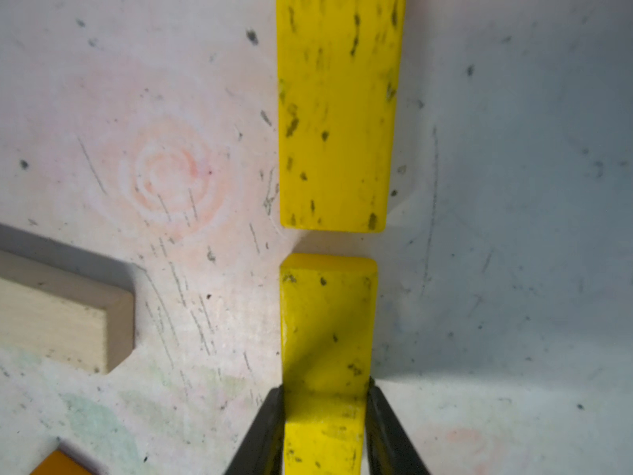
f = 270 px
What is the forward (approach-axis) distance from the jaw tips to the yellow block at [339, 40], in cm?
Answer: approx. 1.2 centimeters
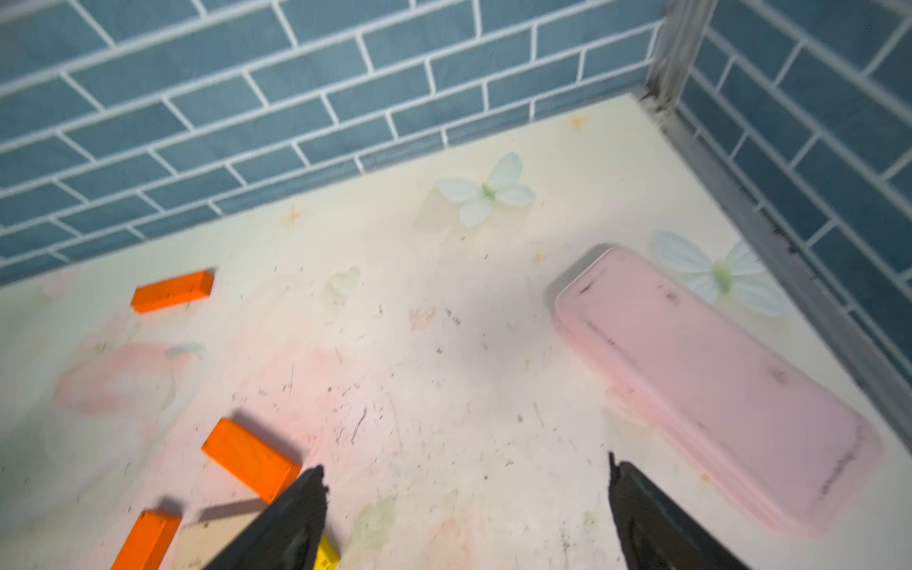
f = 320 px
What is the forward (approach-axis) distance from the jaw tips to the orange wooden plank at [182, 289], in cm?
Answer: approx. 27.1 centimeters
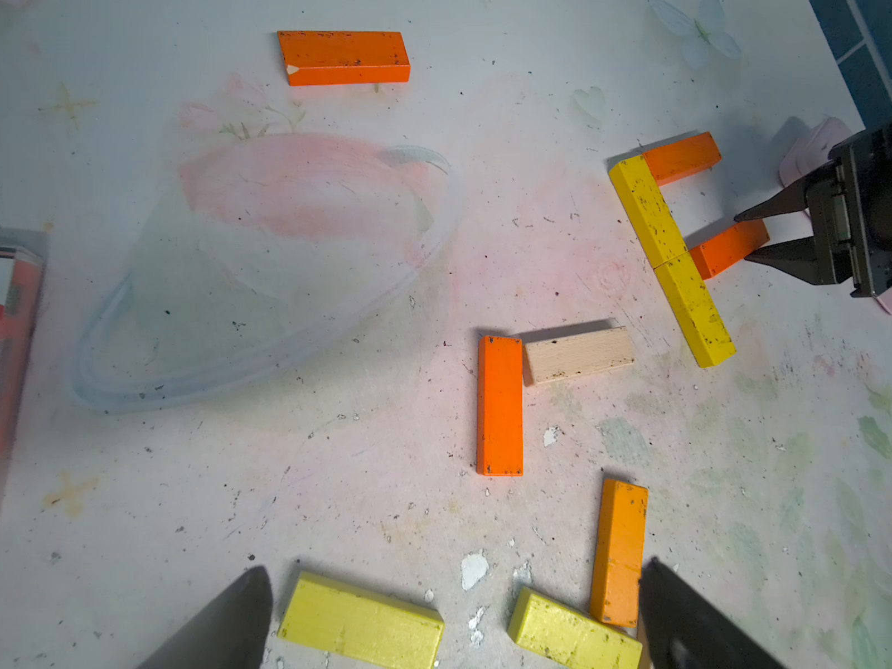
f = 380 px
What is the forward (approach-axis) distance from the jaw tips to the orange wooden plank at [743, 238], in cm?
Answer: approx. 28.1 centimeters
